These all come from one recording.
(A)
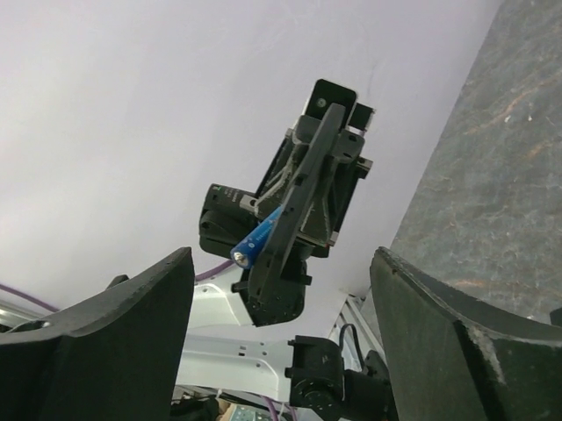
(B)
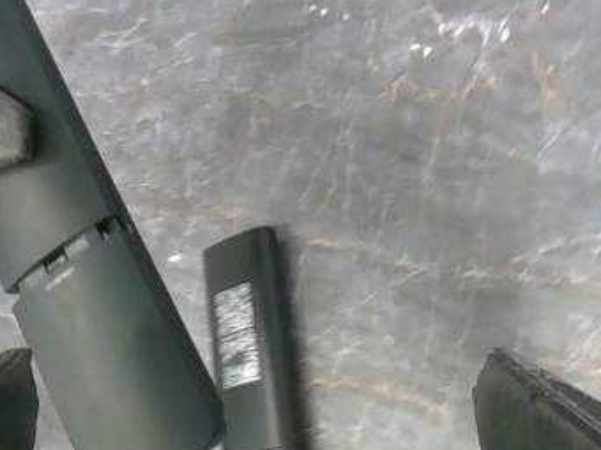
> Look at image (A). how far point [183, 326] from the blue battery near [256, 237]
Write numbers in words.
five centimetres
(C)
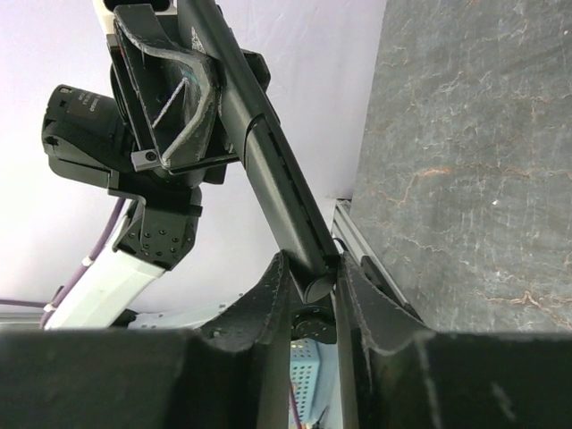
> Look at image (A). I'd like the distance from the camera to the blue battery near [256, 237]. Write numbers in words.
sixteen centimetres
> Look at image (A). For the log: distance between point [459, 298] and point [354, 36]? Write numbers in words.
seventy-four centimetres
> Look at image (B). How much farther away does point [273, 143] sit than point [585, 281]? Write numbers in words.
ten centimetres
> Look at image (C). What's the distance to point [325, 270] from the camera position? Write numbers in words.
thirteen centimetres
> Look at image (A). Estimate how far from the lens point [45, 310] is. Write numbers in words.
seventy-eight centimetres
